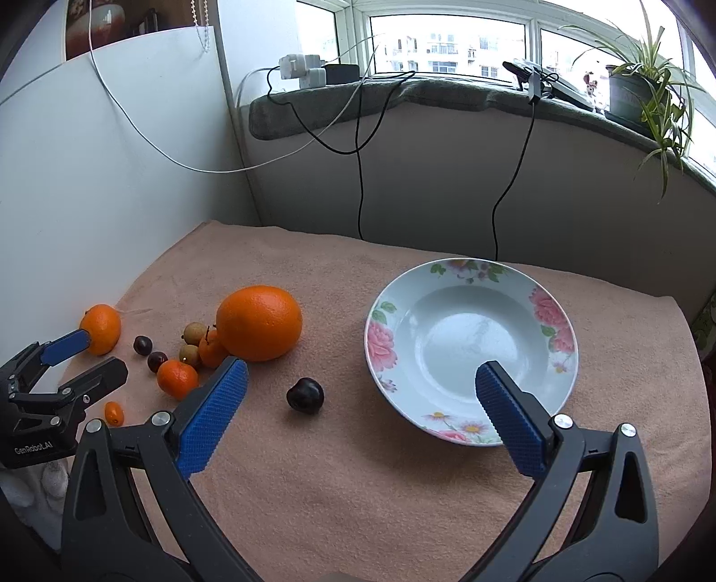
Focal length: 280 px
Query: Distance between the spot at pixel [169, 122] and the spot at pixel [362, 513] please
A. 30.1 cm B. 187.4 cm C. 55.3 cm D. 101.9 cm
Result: C. 55.3 cm
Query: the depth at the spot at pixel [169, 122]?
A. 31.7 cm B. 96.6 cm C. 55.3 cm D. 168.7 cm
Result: A. 31.7 cm
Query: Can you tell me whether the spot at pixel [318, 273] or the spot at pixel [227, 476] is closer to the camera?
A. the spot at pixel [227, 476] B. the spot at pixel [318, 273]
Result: A. the spot at pixel [227, 476]
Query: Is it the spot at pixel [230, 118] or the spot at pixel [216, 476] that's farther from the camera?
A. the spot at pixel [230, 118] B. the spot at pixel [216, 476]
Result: A. the spot at pixel [230, 118]
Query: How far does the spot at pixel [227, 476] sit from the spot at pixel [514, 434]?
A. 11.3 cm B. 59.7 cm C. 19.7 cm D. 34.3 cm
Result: C. 19.7 cm
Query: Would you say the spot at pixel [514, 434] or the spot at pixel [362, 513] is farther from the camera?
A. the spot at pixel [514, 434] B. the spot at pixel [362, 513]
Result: B. the spot at pixel [362, 513]
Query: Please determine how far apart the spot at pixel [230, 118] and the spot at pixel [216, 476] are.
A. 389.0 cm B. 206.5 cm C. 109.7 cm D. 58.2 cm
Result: D. 58.2 cm
